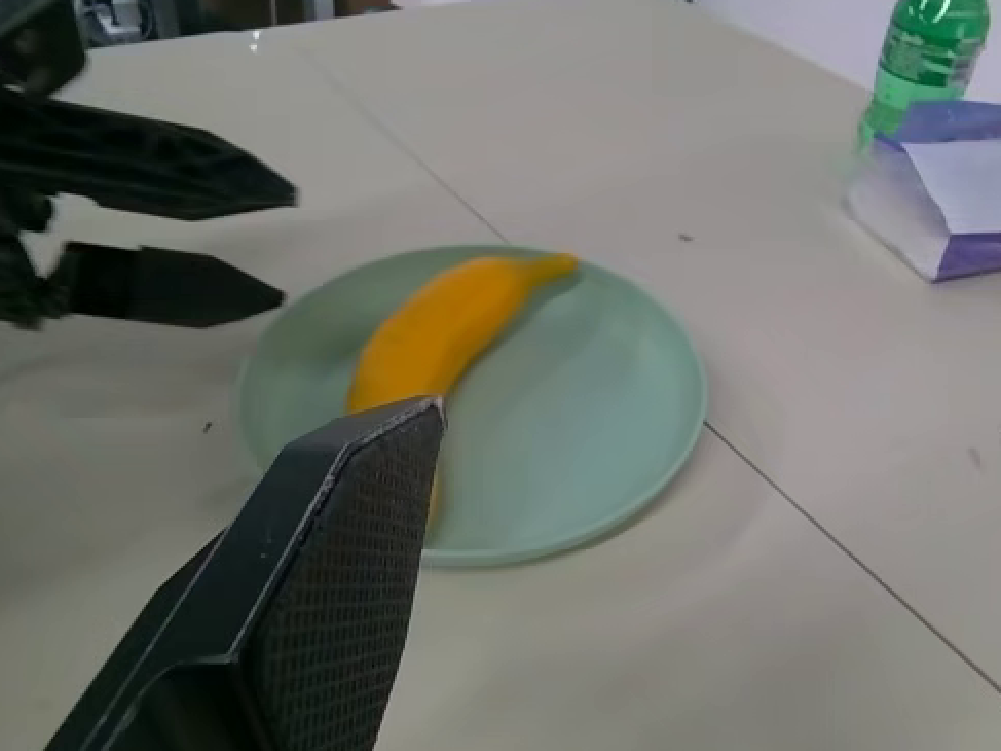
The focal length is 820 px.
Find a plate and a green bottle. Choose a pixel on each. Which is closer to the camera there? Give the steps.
Plate: at (580, 414), depth ≈ 36.2 cm
Green bottle: at (940, 15), depth ≈ 51.8 cm
Depths: 36.2 < 51.8
Closer to the camera: plate
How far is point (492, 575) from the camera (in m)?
0.297
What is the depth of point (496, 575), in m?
0.297
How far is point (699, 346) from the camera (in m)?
0.416
